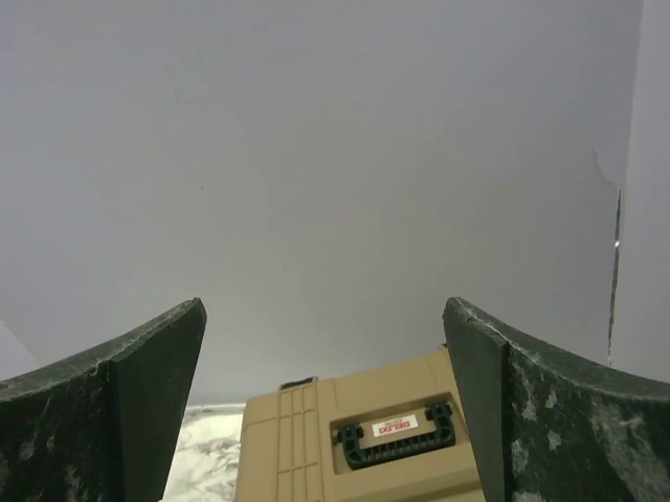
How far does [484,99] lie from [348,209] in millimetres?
255

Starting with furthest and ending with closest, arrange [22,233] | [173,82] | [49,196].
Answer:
[22,233], [49,196], [173,82]

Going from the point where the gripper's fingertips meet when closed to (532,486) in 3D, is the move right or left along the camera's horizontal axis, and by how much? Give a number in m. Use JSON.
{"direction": "right", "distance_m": 0.045}

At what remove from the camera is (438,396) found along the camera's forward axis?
55.1 cm

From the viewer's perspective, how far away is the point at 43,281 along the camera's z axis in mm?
828

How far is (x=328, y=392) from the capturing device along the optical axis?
1.972 ft

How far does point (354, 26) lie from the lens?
536mm

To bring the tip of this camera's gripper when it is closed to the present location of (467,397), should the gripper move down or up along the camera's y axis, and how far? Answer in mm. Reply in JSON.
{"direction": "down", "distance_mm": 24}

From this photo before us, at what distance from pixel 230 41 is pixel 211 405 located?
2.491 ft

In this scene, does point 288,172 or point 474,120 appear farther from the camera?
point 288,172

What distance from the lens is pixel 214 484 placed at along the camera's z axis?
2.491 feet

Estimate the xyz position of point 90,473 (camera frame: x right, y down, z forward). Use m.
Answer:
(-0.050, 0.045, 0.082)

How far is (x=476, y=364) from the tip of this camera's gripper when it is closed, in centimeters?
5.8

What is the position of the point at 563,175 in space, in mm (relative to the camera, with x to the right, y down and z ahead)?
(332, -116, 600)

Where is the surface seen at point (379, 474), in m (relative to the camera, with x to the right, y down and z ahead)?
(0.048, 0.256, 0.474)

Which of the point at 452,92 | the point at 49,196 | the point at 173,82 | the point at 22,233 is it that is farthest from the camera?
the point at 22,233

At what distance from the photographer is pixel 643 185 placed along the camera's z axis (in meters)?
0.535

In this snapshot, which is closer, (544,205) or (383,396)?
(383,396)

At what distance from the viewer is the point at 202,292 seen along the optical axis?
2.594ft

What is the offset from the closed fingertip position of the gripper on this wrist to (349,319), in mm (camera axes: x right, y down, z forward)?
(26, 105, 630)

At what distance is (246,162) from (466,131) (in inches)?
13.24

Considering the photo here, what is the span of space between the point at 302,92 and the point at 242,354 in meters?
0.538

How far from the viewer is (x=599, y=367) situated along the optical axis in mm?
83

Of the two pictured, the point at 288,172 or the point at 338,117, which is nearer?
the point at 338,117

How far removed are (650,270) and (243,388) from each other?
0.779 metres

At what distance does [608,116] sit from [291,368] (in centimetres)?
70.4

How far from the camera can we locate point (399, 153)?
613mm
